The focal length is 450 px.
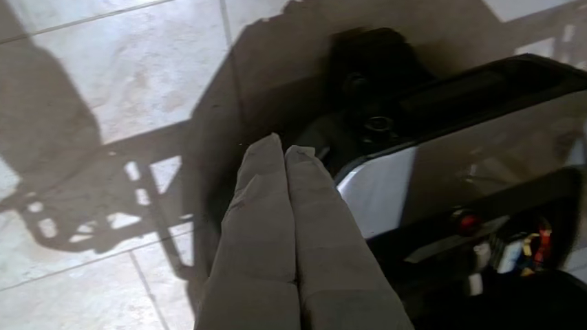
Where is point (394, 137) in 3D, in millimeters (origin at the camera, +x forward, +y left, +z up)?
(386, -82, 23)

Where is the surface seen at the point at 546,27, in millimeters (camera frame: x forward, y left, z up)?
(692, -359, 197)

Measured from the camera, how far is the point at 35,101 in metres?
0.448

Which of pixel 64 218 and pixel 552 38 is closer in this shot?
pixel 64 218

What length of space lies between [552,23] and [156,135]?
0.586m

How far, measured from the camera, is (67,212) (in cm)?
53.7

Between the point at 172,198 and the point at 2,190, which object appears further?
the point at 172,198

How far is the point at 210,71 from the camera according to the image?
0.516 m

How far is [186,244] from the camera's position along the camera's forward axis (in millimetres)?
633

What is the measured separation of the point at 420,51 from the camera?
0.627 m

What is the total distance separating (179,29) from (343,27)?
0.661ft

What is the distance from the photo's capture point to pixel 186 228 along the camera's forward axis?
2.031 ft

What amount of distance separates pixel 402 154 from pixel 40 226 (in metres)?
0.447

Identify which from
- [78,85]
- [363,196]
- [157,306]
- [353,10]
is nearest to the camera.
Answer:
[363,196]

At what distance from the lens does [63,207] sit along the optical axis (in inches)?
20.89

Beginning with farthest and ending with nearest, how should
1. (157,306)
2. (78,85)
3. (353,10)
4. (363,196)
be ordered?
(157,306) > (353,10) > (78,85) > (363,196)

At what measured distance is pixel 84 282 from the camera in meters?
0.604

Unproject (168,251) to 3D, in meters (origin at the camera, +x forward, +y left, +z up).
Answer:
(0.631, 0.185, -0.126)

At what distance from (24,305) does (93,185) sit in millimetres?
221

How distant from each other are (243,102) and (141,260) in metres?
0.278

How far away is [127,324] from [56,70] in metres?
0.417

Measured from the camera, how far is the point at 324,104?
60.6 centimetres
